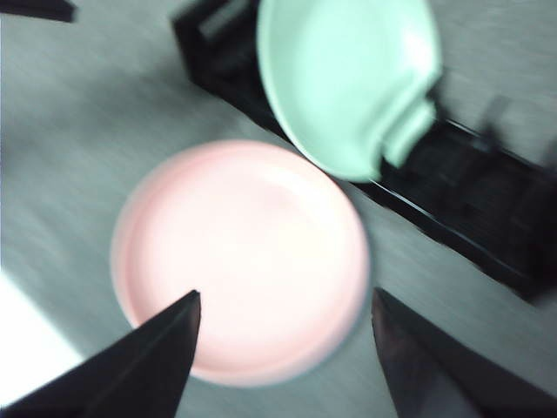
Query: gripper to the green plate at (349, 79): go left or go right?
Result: Right.
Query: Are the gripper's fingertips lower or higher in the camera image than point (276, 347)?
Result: Higher.
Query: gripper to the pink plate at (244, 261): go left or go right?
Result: Left.
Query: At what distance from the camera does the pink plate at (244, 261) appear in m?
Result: 0.347 m.
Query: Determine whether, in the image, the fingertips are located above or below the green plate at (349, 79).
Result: Below.
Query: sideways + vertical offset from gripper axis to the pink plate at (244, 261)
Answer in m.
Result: Left: 0.037 m, down: 0.098 m.
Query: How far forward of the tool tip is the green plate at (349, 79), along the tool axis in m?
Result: 0.274 m.
